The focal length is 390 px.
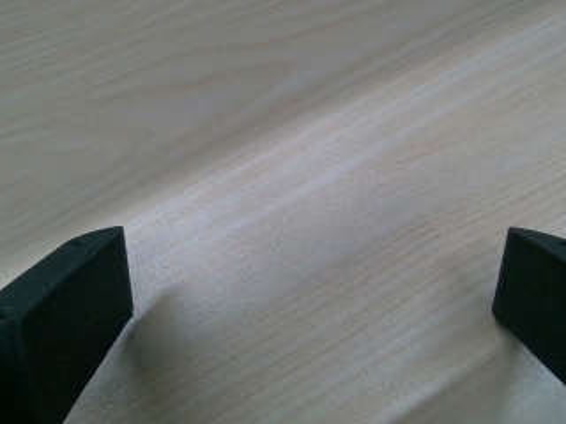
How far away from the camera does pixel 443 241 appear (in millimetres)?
142

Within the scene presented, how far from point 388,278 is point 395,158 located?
5.3 centimetres

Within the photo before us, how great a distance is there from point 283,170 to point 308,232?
0.030 meters

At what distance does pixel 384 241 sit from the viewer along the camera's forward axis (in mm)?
143

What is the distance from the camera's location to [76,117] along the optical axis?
0.178 m

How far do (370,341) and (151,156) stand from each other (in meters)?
0.115

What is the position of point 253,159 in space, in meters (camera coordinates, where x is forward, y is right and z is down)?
(0.162, -0.012, -0.022)

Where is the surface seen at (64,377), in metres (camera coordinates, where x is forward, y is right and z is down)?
(0.073, -0.042, 0.032)

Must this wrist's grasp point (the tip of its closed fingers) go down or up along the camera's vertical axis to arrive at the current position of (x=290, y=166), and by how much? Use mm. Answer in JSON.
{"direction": "up", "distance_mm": 26}

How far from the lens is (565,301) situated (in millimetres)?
78

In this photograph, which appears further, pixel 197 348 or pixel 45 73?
pixel 45 73

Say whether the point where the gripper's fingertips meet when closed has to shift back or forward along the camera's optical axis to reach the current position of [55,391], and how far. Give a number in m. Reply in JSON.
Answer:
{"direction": "back", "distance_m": 0.043}

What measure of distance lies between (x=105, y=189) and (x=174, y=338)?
70 mm

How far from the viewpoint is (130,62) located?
19.4cm

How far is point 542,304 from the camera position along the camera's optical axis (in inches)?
3.31

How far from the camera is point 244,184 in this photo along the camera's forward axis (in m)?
0.156

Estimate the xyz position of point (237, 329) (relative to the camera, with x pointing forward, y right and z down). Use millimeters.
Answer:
(129, -15, 40)

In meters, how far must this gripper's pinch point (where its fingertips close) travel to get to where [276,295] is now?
0.031

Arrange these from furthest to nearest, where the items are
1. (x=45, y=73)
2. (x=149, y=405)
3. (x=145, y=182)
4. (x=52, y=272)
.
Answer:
(x=45, y=73)
(x=145, y=182)
(x=149, y=405)
(x=52, y=272)

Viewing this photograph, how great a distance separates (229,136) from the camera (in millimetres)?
169

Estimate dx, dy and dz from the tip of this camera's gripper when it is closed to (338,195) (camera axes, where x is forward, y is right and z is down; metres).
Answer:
(0.039, 0.014, -0.014)

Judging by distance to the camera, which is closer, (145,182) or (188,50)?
(145,182)

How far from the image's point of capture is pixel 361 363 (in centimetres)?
12.3

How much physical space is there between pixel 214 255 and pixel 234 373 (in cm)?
4.2

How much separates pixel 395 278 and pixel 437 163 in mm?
54

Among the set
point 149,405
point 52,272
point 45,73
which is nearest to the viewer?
point 52,272

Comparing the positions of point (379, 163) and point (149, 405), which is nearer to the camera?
point (149, 405)
